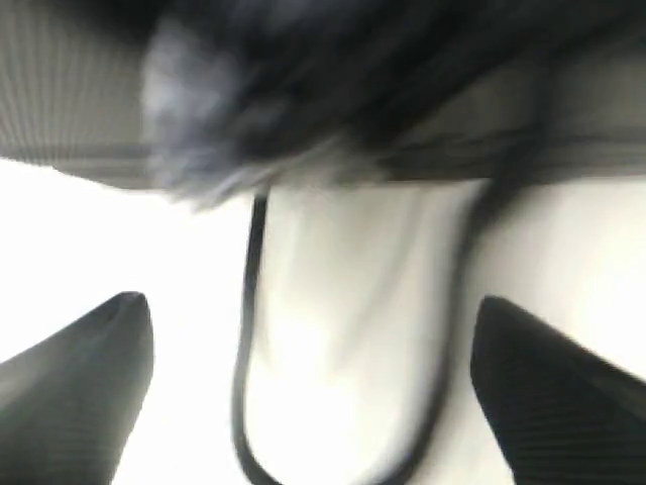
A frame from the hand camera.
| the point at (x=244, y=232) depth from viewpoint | 24.7 centimeters |
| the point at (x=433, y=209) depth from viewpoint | 24.2 centimeters |
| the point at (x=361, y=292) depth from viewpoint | 24.1 centimeters |
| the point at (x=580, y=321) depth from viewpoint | 23.2 centimeters |
